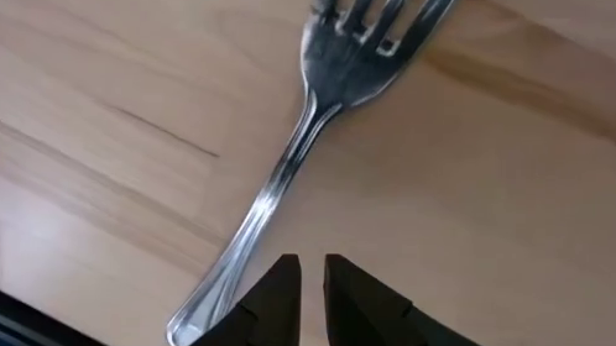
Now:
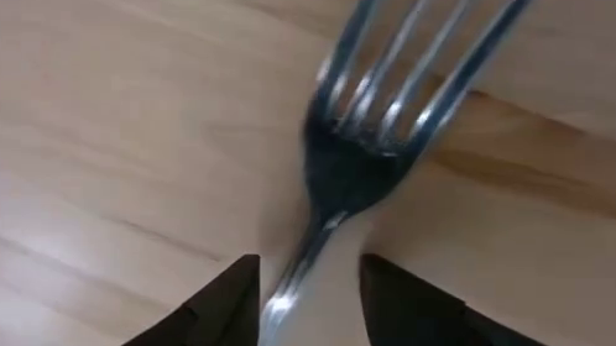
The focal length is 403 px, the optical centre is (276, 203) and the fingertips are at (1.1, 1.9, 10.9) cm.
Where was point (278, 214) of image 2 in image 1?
[275, 110]
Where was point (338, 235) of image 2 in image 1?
[328, 134]
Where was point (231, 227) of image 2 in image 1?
[229, 122]
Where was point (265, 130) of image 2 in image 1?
[271, 21]
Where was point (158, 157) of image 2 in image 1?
[166, 45]
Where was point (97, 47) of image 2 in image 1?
out of view
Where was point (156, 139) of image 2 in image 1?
[166, 26]
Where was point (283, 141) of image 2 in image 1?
[288, 34]
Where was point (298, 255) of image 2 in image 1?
[287, 154]
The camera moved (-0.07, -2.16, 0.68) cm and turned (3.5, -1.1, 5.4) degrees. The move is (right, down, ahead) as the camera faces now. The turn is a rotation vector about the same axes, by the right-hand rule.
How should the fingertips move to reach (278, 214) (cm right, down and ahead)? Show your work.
Match in image 1: (275, 110)
Lens distortion: small
Corrected for the turn = (275, 110) rotated by (-3.5, 1.1, -5.4) degrees = (275, 136)
Parallax in y = 136 − 214 = -78 px
Pixels from centre = 136 − 203 = -67 px
Depth = (focal length × move down − pixels from centre × move ahead) ÷ parallax = (403 × (-2.16) − (-67) × 0.68) ÷ (-78) = (-870.48 − (-45.56)) ÷ (-78) = -824.92 ÷ (-78) = 10.6 cm
Right of the camera = (x − centre x) × depth ÷ focal length = (278 − 276) × 10.6 ÷ 403 = 0.1 cm
Down from the camera = (y − centre y) × depth ÷ focal length = (214 − 203) × 10.6 ÷ 403 = 0.3 cm
From the fingertips = (right, down, depth) − fingertips = (0.1, 0.3, 10.6) − (1.1, 1.9, 10.9) = (-1.0, -1.6, -0.3) cm
If I closed now, would that point be between the fingertips? maybe
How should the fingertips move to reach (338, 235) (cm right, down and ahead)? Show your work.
Match in image 1: (328, 134)
Lens distortion: small
Corrected for the turn = (328, 134) rotated by (-3.5, 1.1, -5.4) degrees = (330, 154)
Parallax in y = 154 − 235 = -81 px
Pixels from centre = 154 − 203 = -49 px
Depth = (focal length × move down − pixels from centre × move ahead) ÷ parallax = (403 × (-2.16) − (-49) × 0.68) ÷ (-81) = (-870.48 − (-33.32)) ÷ (-81) = -837.16 ÷ (-81) = 10.3 cm
Right of the camera = (x − centre x) × depth ÷ focal length = (338 − 276) × 10.3 ÷ 403 = 1.6 cm
Down from the camera = (y − centre y) × depth ÷ focal length = (235 − 203) × 10.3 ÷ 403 = 0.8 cm
From the fingertips = (right, down, depth) − fingertips = (1.6, 0.8, 10.3) − (1.1, 1.9, 10.9) = (0.5, -1.1, -0.6) cm
If I closed now, would that point be between the fingertips? maybe
